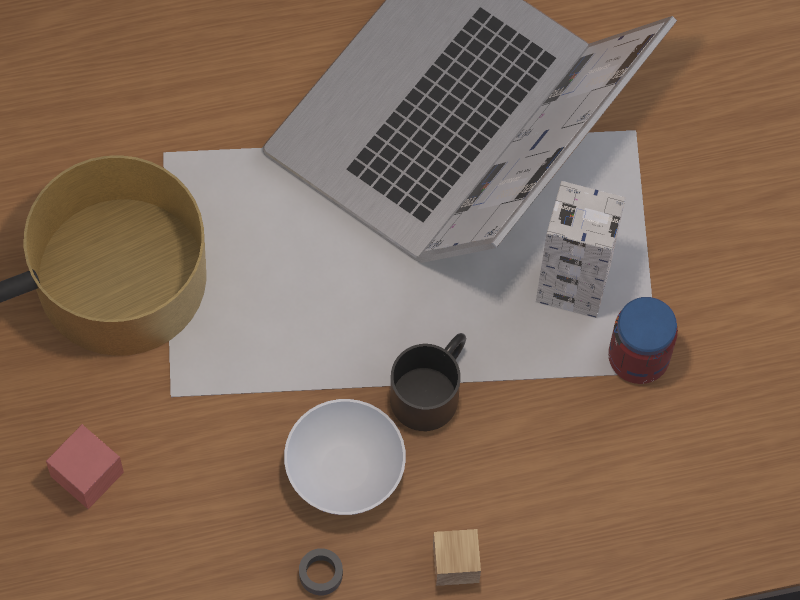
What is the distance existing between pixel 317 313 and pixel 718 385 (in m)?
0.462

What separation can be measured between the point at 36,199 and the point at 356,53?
1.433 ft

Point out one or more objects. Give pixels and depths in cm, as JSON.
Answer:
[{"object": "laptop", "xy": [453, 118], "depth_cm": 337.1}]

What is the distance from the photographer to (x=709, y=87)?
11.177 feet

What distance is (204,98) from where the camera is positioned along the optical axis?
339.2 centimetres

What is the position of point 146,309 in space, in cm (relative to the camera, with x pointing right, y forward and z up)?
(-28.8, 328.9, -1.1)

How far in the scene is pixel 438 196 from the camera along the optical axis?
10.944ft

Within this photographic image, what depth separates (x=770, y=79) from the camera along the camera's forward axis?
134.31 inches

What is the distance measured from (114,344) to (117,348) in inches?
0.56

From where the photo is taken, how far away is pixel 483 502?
3.218 m

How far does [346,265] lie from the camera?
3.316 metres

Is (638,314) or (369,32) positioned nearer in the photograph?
(638,314)

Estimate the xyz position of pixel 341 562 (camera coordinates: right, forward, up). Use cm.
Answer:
(-6.4, 317.1, -28.8)

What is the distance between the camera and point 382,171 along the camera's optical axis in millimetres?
3346

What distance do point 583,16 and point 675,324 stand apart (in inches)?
17.81

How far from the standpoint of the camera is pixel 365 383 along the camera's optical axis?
3264mm

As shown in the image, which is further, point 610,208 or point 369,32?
point 369,32

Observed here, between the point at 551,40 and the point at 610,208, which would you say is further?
the point at 551,40
